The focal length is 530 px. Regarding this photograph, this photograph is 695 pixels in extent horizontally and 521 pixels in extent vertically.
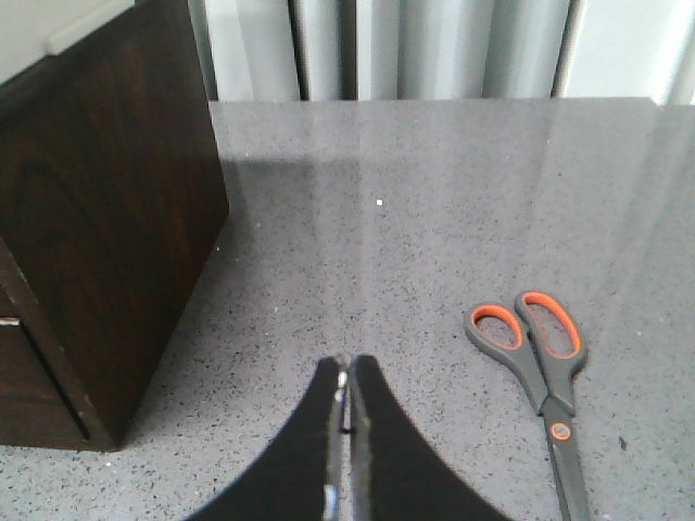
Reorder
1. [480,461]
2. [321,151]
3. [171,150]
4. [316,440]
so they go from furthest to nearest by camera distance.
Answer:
[321,151]
[171,150]
[480,461]
[316,440]

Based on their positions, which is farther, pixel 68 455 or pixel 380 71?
pixel 380 71

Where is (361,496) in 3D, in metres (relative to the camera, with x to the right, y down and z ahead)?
(0.002, 0.039, 0.085)

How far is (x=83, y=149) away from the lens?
0.263m

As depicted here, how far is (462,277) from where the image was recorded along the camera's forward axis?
1.417ft

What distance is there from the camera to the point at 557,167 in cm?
55.9

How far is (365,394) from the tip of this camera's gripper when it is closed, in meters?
0.022

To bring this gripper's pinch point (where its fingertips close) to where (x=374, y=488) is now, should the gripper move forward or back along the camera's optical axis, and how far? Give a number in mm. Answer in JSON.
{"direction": "back", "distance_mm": 48}

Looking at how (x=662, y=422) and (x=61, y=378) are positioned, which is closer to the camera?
(x=61, y=378)

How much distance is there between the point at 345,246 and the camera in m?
0.466

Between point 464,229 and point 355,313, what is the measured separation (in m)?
0.142

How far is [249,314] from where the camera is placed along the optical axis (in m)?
0.405

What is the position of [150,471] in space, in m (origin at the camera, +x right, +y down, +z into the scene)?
(-0.116, 0.128, 0.309)

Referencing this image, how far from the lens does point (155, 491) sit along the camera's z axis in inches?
11.83

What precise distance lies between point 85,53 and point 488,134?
1.517 feet

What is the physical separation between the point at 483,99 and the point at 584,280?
0.354 meters

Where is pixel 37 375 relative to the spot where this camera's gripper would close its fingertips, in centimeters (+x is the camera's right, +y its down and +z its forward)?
(-15.7, 3.1, 15.0)

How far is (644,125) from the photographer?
62.4 centimetres

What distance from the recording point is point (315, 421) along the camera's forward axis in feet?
0.282

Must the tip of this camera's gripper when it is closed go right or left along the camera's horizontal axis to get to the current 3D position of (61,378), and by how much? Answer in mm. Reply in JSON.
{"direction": "left", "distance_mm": 146}

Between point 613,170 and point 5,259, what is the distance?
533mm

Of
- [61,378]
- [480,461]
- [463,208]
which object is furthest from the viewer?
[463,208]

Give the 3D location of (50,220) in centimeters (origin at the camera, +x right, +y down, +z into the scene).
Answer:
(-13.6, -1.3, 24.2)

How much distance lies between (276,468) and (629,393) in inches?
13.16

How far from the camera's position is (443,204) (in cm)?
51.4

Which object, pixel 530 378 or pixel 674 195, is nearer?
pixel 530 378

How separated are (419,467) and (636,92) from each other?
0.741 meters
